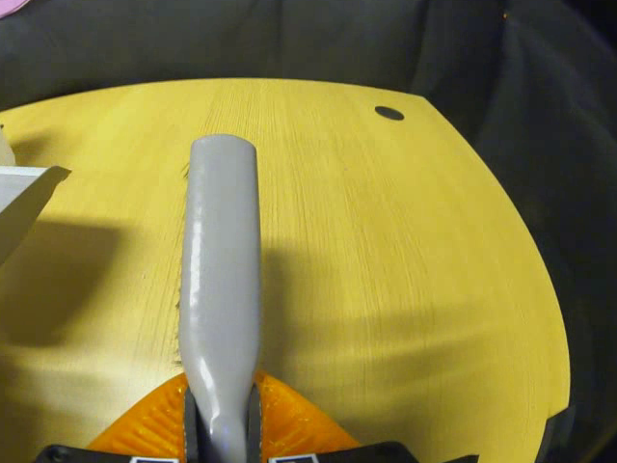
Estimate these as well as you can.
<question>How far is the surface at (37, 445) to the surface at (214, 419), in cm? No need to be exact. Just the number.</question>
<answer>16</answer>
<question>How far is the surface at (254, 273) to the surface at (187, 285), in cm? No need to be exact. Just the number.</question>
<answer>3</answer>
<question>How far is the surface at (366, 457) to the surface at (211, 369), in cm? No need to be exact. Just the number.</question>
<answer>7</answer>
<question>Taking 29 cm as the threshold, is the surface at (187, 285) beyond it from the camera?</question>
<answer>No.</answer>
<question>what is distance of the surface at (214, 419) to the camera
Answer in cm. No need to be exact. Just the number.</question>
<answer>9</answer>
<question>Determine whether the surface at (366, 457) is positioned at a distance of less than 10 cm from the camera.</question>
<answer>Yes.</answer>
